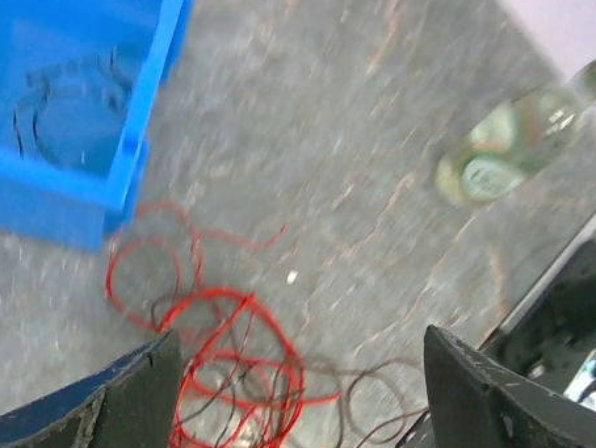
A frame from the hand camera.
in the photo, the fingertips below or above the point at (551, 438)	above
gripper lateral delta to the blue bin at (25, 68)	199 millimeters left
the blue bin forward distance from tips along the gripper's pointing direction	270 millimeters
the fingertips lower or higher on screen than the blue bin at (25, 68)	lower
